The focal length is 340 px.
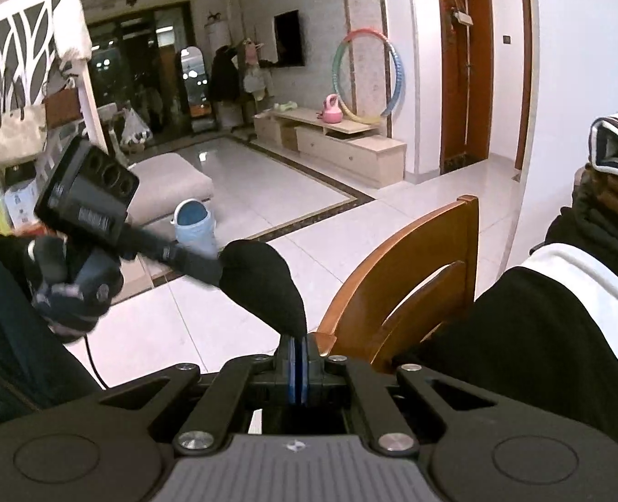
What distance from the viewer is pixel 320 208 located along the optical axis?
97.44 inches

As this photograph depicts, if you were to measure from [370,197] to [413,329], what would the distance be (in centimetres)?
211.3

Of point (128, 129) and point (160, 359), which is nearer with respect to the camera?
point (160, 359)

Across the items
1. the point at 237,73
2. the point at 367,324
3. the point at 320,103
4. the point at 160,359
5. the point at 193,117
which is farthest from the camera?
the point at 193,117

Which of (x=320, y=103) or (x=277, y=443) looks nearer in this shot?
(x=277, y=443)

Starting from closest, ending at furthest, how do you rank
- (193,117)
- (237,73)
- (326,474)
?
(326,474) → (237,73) → (193,117)

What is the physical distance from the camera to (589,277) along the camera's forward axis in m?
0.362

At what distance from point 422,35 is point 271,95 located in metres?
2.452

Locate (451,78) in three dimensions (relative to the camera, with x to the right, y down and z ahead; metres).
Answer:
(1.361, -1.641, 2.739)

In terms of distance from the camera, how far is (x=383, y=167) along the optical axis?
2.601 metres

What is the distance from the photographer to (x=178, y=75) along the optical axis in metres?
4.282

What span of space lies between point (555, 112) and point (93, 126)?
7.131 ft

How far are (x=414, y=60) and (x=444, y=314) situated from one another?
92.06 inches

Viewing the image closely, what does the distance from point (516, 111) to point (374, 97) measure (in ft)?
4.924

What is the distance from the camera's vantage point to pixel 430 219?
1.635 ft

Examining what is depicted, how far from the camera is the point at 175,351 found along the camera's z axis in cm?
142.9

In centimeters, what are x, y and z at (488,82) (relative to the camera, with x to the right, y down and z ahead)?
(182.1, -170.9, 281.2)

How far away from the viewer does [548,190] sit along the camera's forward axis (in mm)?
1050

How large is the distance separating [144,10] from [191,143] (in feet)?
7.225

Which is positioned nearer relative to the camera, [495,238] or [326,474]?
[326,474]

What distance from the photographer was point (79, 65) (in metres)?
1.312

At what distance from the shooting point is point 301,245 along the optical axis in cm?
208.6

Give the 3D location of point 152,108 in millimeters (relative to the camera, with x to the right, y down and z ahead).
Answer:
(-2219, -2056, 4230)
